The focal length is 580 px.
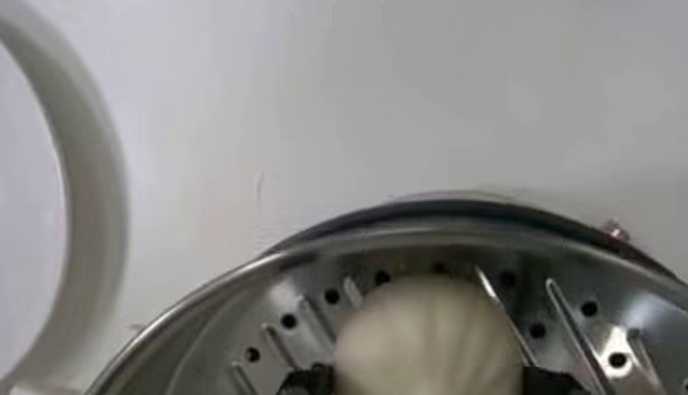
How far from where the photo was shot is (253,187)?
0.403 metres

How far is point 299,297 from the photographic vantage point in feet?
0.816

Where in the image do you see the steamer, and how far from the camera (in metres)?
(184, 394), 0.258 metres

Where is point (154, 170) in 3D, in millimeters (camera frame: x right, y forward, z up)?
(-130, 416, 18)

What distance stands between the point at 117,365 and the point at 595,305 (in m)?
0.182

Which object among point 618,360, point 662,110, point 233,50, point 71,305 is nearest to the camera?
point 618,360

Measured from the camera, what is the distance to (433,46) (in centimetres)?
37.4

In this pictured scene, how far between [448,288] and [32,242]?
32.2 centimetres

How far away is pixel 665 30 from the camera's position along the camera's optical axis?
346 mm

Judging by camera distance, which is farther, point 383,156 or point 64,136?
point 64,136

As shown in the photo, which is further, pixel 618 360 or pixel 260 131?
pixel 260 131

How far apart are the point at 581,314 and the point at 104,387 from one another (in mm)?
180

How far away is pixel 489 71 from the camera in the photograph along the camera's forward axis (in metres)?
0.368

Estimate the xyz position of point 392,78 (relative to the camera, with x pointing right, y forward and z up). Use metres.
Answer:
(0.032, 0.380, 0.076)

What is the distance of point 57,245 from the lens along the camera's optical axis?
0.408 metres

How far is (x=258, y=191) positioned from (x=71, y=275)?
6.15 inches

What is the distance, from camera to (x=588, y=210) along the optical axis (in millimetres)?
359

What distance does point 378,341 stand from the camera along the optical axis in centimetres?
23.0
